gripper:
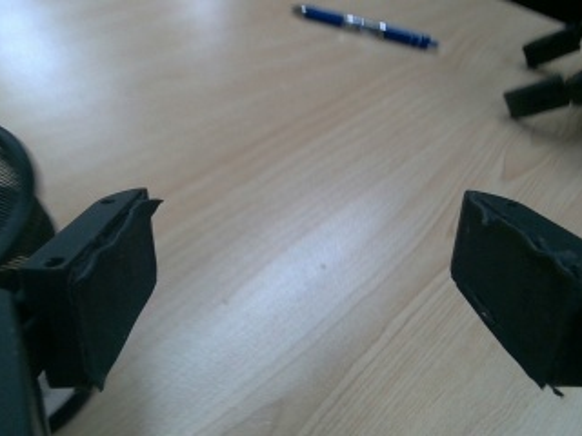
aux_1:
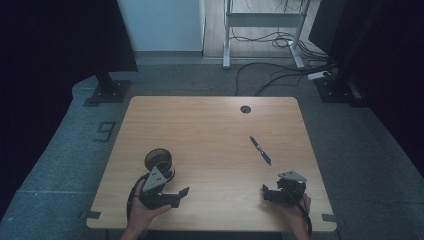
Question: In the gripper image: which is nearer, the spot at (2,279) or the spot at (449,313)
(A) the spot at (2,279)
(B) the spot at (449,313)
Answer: A

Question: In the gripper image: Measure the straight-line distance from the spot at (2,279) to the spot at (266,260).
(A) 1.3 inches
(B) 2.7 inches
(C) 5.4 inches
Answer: C

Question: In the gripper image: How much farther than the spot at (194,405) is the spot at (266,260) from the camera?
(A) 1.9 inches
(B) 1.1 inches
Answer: A

